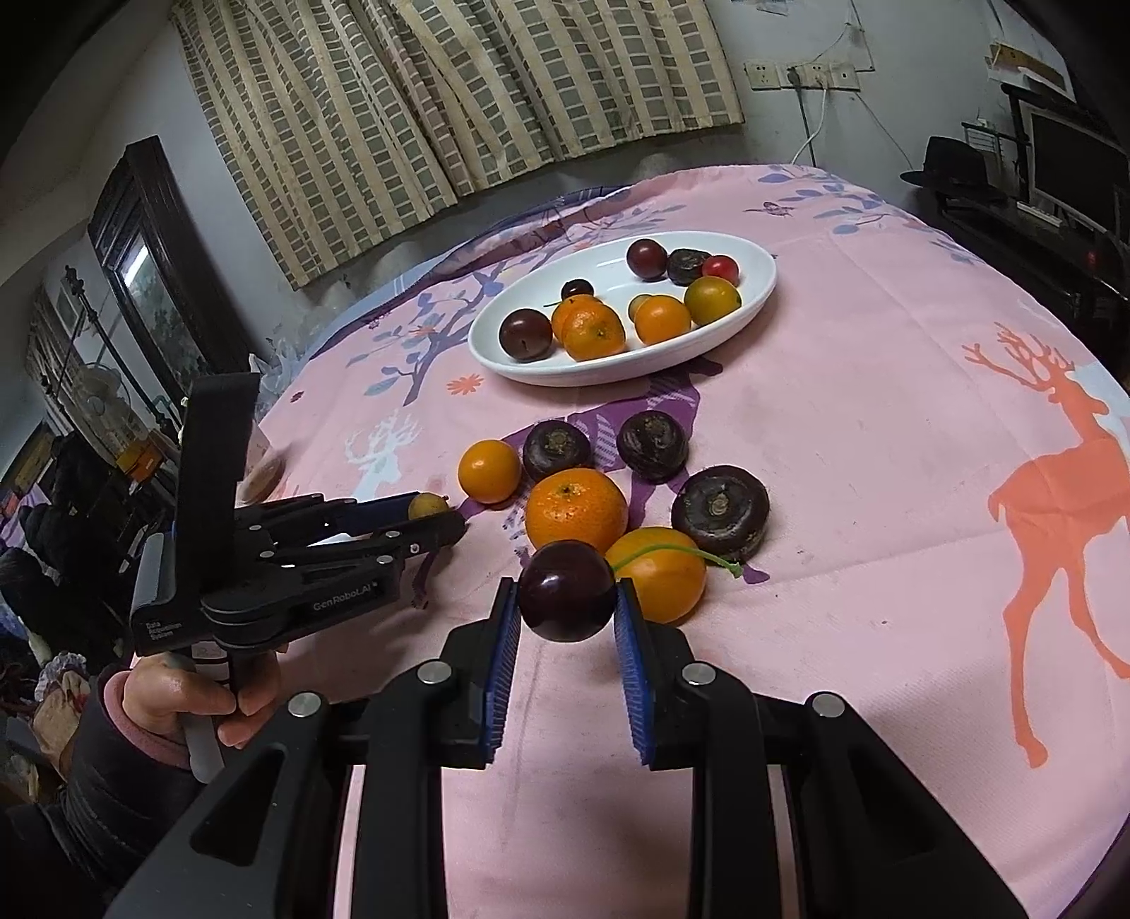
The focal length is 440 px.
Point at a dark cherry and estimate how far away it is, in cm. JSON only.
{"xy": [566, 591], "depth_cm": 11.3}
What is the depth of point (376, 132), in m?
0.788
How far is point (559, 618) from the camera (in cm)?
11.3
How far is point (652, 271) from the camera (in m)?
0.359
